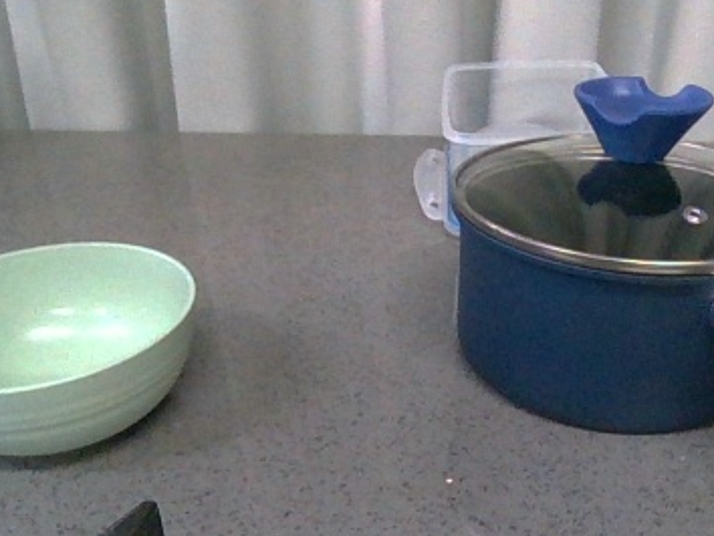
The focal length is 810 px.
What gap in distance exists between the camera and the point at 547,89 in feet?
2.416

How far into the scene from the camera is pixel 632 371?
1.102 feet

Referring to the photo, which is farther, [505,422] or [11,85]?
[11,85]

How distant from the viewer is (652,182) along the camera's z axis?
1.210 feet

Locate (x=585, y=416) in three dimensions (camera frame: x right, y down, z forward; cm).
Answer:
(10.4, 6.7, 35.4)

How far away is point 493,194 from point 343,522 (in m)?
0.170

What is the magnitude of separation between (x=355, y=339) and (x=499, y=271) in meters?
0.115

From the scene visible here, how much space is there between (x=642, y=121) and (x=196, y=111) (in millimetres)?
541

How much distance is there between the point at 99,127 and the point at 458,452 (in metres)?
0.606

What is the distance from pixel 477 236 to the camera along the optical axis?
36.3cm

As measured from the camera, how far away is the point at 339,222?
1.950 ft

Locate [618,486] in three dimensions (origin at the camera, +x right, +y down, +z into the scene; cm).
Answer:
(10.9, 9.2, 32.3)

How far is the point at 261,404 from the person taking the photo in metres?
0.388

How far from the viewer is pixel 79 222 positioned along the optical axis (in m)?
0.609

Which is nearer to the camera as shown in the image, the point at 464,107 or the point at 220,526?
the point at 220,526

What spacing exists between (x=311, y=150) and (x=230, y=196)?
122 millimetres

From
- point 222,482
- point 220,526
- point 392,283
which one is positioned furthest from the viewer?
point 392,283

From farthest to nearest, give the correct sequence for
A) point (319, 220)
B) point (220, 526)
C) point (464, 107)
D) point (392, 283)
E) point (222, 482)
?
1. point (464, 107)
2. point (319, 220)
3. point (392, 283)
4. point (222, 482)
5. point (220, 526)

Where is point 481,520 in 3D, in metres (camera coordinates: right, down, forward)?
(0.049, 0.101, 0.309)

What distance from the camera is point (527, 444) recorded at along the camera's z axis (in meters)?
0.351

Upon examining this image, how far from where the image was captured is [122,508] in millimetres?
324

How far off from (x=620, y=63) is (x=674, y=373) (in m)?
0.483
